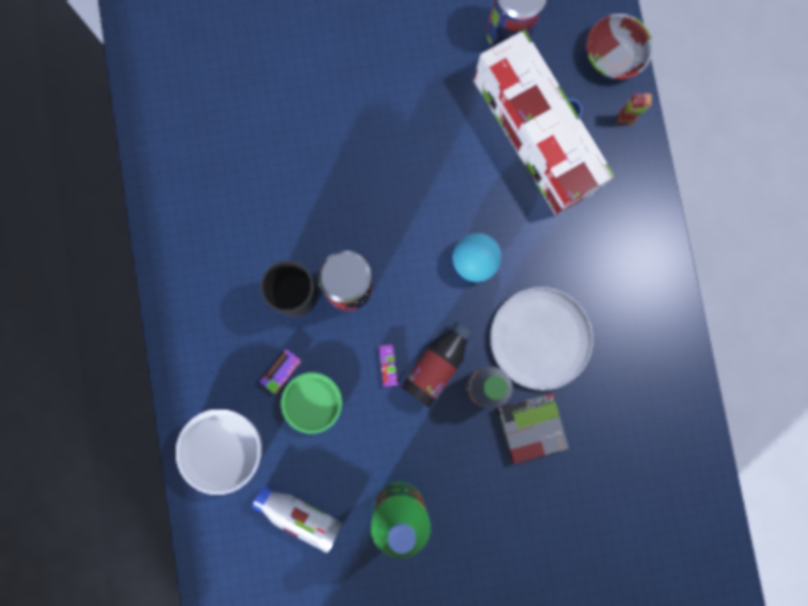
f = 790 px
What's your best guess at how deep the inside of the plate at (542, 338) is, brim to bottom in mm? About 13 mm.
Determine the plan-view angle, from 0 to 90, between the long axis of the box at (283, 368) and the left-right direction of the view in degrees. About 52 degrees.
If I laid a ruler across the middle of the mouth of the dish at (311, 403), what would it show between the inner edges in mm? About 75 mm.
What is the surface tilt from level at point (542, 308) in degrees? About 0 degrees.
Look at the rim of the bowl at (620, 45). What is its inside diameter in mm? About 90 mm.
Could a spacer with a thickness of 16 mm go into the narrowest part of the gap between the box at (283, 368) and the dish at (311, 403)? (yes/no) No.
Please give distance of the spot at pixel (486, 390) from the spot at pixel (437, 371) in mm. About 96 mm.
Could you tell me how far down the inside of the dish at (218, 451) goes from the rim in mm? About 38 mm.
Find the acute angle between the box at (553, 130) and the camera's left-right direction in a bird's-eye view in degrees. About 60 degrees.
